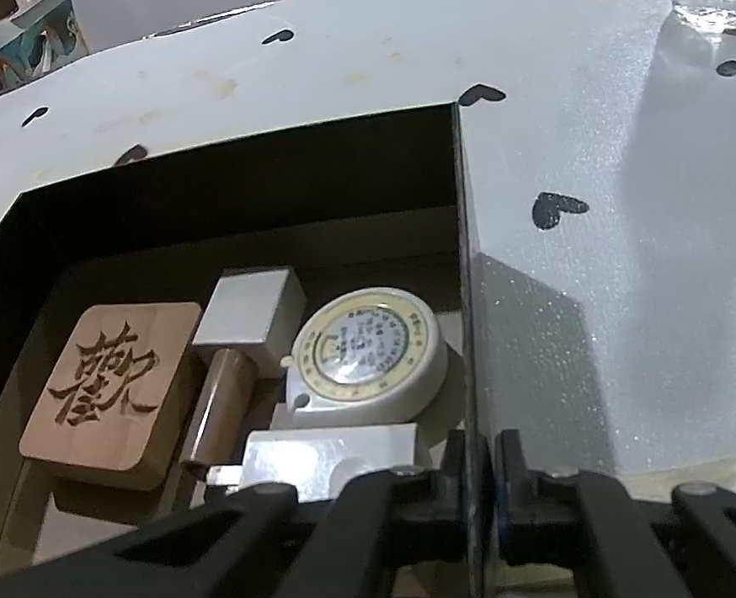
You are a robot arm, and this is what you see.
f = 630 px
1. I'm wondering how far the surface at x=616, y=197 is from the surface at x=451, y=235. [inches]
About 3.1 in.
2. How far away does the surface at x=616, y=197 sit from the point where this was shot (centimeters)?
About 25.8 cm.
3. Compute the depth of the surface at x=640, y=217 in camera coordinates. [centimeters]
About 24.5 cm.
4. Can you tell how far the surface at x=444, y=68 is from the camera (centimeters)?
About 38.0 cm.
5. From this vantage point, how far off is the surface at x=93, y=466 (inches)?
About 7.7 in.
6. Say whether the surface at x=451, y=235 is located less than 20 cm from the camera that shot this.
No.
